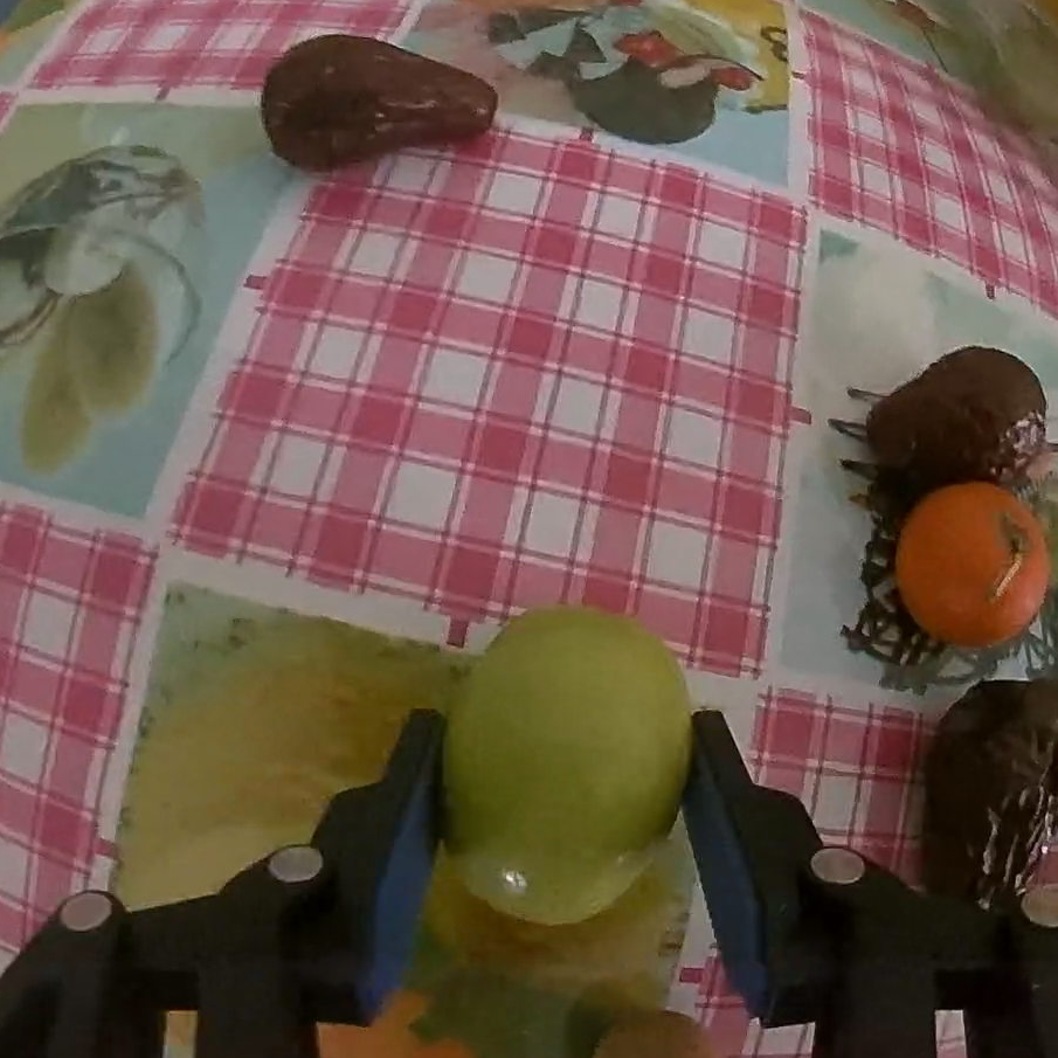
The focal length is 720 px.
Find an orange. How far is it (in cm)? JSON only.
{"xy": [968, 558], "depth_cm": 12.6}
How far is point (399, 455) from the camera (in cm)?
14.0
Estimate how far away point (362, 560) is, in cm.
13.4
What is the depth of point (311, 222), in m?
0.15
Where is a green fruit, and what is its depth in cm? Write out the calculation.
Location: (573, 717)
Opposite edges: (444, 746), (683, 785)
Apparent span = √((683 − 444)² + (785 − 746)²) = 242 px
True span ≈ 3.6 cm
Distance from the camera = focal length × true span ÷ apparent span = 720 × 3.6 ÷ 242 = 10.7 cm
